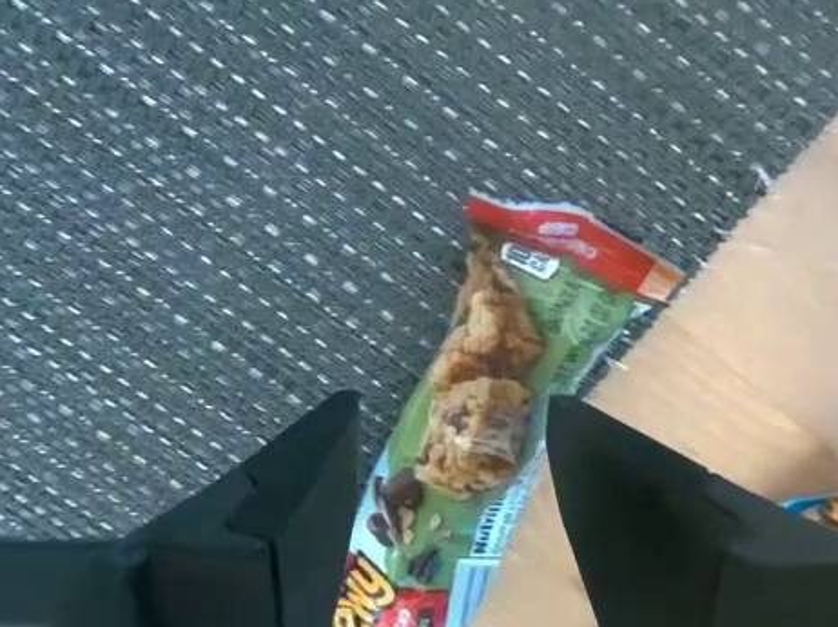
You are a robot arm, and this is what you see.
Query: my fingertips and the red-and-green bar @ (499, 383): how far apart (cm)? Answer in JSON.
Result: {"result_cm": 1.3}
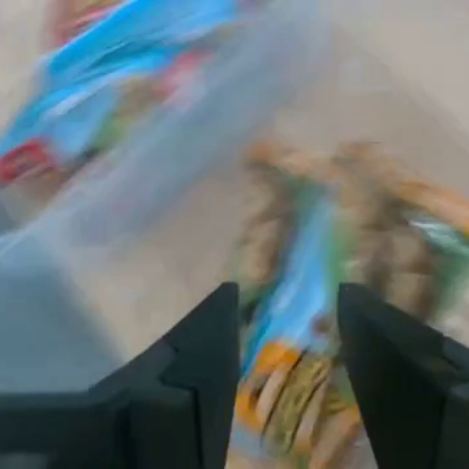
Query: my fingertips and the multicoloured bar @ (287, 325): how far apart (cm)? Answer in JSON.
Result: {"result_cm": 5.4}
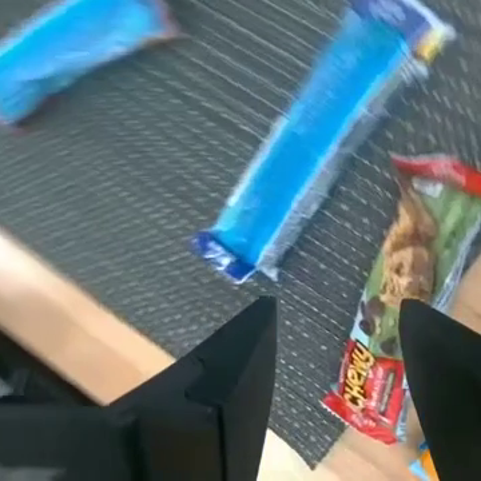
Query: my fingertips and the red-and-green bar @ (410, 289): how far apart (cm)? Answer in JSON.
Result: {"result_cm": 7.4}
